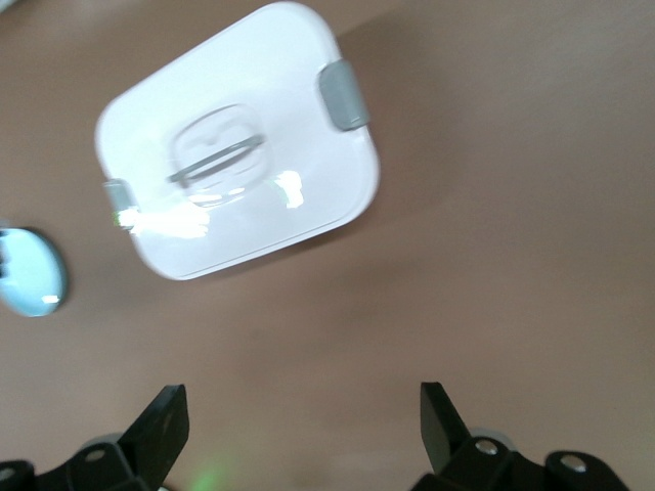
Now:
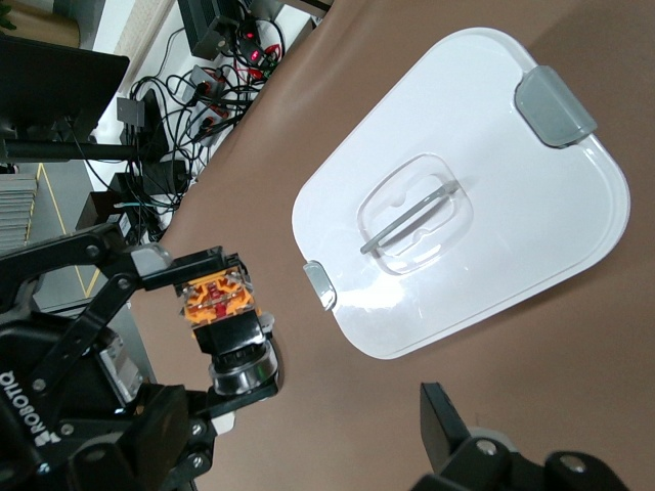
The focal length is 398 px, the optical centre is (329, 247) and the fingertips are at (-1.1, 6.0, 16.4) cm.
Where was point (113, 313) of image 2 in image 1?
out of view
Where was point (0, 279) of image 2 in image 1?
out of view
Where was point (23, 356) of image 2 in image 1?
out of view
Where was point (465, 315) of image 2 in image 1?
[252, 248]
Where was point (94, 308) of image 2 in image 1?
out of view
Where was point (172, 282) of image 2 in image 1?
out of view
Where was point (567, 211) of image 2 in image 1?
[338, 179]
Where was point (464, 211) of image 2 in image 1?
[265, 162]
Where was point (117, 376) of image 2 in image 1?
out of view
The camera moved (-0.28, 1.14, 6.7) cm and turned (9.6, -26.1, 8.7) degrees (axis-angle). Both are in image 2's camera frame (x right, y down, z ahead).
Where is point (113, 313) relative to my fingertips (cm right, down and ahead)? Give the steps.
Same point in image 1: out of view, so can't triangulate
Depth ≈ 17.9 cm
Right of the camera ≈ -9.9 cm
Down from the camera ≈ 3.0 cm
Offset = (right, down, depth) - fingertips = (-9.9, 3.0, 17.9) - (-1.1, 6.0, 16.4) = (-8.8, -3.0, 1.5) cm
Would closing now pinch that exact spot? no
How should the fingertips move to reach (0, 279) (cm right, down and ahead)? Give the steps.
Same point in image 1: out of view, so can't triangulate
Depth ≈ 17.0 cm
Right of the camera ≈ -14.3 cm
Down from the camera ≈ 1.4 cm
Offset = (right, down, depth) - fingertips = (-14.3, 1.4, 17.0) - (-1.1, 6.0, 16.4) = (-13.2, -4.6, 0.6) cm
Would closing now pinch that exact spot? no
